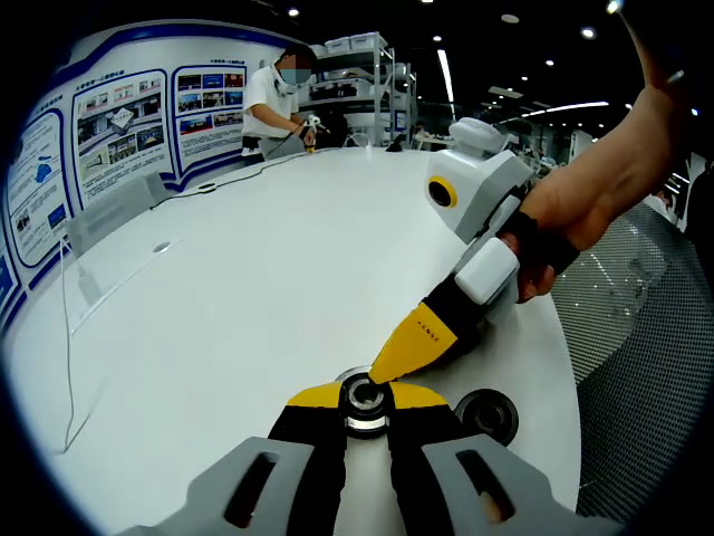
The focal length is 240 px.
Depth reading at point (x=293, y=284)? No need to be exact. 234 mm
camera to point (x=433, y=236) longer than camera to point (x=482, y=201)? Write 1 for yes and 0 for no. 1
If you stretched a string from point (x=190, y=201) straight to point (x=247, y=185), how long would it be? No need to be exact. 204 mm
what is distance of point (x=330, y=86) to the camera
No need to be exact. 1858 mm
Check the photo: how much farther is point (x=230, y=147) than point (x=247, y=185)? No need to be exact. 1311 mm
